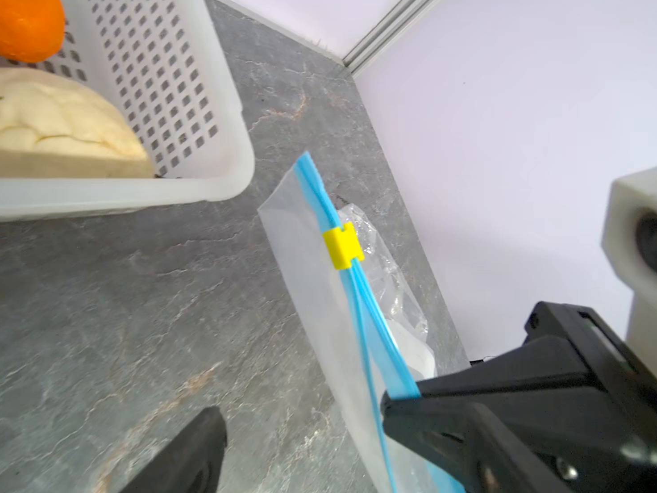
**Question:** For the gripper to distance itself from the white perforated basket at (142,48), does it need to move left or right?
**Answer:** right

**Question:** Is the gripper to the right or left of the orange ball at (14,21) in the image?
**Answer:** right

